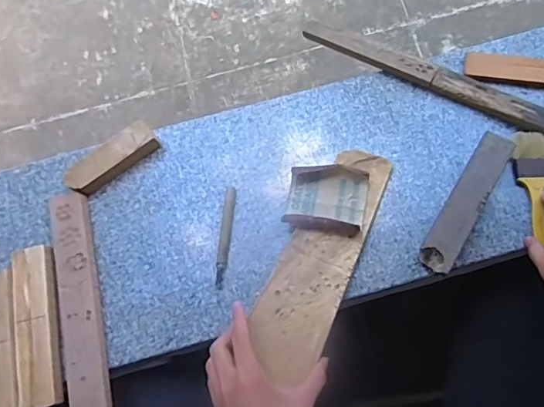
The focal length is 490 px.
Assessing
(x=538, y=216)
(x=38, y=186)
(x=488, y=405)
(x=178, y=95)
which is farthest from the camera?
(x=178, y=95)

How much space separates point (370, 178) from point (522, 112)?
22.3 centimetres

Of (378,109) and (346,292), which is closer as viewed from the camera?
(346,292)

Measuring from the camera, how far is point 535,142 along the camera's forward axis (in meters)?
0.590

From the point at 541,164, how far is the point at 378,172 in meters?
0.214

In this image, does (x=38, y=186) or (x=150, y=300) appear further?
(x=38, y=186)

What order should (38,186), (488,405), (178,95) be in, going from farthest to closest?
1. (178,95)
2. (38,186)
3. (488,405)

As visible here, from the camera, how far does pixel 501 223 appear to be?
588 mm

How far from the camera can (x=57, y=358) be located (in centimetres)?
64.9

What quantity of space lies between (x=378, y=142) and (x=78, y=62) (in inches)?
58.27

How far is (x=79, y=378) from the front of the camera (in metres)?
0.633

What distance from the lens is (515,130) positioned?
2.003 feet

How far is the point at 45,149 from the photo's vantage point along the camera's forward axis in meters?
1.763

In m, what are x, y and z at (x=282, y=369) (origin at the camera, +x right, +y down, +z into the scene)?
(0.015, 0.191, 0.576)

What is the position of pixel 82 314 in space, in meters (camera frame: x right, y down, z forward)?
(-0.221, 0.133, 0.652)

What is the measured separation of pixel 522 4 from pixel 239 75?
103.3 cm

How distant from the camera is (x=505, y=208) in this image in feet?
1.945

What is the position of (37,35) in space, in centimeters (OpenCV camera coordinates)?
(-80.1, -59.2, 189.3)

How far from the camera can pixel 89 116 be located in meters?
1.763

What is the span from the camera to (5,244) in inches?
28.39

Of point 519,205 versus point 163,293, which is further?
point 163,293

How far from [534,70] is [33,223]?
711mm

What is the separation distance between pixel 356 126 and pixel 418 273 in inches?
8.60
